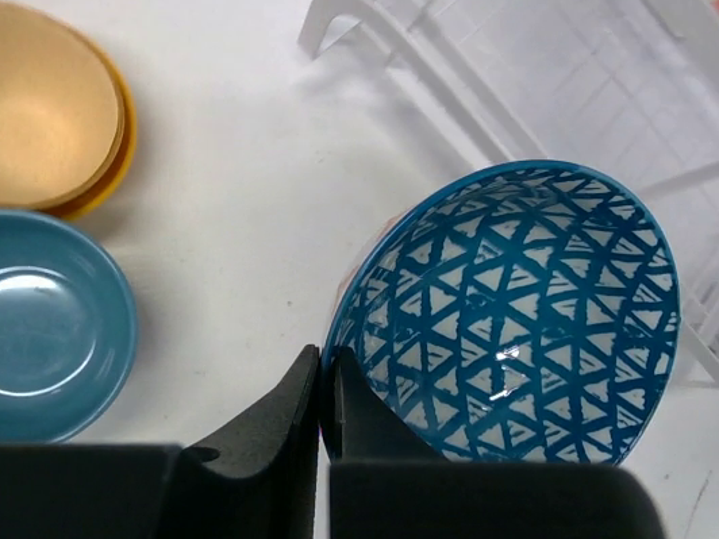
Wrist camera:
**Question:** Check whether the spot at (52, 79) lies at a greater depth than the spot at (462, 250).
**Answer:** Yes.

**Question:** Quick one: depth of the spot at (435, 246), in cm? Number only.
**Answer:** 18.2

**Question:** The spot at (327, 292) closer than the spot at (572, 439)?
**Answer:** No.

